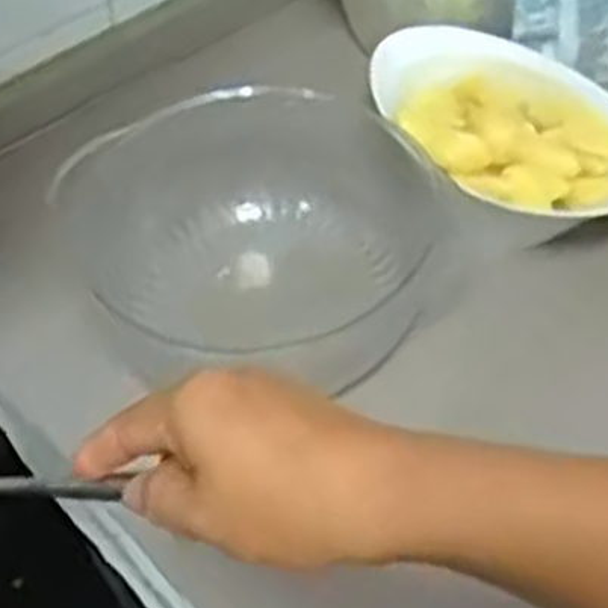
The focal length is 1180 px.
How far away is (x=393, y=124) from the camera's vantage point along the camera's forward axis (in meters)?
0.84

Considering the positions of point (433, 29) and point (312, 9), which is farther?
point (312, 9)

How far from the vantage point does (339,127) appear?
85.9cm

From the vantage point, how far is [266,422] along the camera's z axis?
16.29 inches

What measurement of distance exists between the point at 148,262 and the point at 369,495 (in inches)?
20.91

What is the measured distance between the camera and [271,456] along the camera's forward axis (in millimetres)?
402

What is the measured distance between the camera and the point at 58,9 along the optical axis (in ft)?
3.12

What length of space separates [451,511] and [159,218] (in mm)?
546

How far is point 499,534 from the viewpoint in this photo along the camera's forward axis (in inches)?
14.48

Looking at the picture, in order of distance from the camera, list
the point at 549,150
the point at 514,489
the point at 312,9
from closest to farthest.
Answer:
the point at 514,489 → the point at 549,150 → the point at 312,9

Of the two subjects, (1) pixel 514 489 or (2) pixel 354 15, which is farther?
(2) pixel 354 15

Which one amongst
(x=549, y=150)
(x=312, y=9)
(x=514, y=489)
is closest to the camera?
(x=514, y=489)

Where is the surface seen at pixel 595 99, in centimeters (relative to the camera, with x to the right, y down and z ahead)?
(21.0, -14.7, 83.8)

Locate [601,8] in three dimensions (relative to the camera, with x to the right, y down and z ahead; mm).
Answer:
(230, -228, 893)

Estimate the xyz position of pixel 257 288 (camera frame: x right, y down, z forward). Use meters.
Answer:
(-0.034, -0.012, 0.887)

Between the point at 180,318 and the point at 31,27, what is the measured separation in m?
0.27

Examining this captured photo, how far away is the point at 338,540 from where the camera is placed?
38.5 centimetres

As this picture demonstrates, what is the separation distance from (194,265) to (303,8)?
27.9cm

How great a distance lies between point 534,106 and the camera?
860 mm

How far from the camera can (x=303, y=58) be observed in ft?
3.43

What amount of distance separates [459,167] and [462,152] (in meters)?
0.01

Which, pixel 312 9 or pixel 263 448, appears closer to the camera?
pixel 263 448

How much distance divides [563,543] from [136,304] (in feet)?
1.88
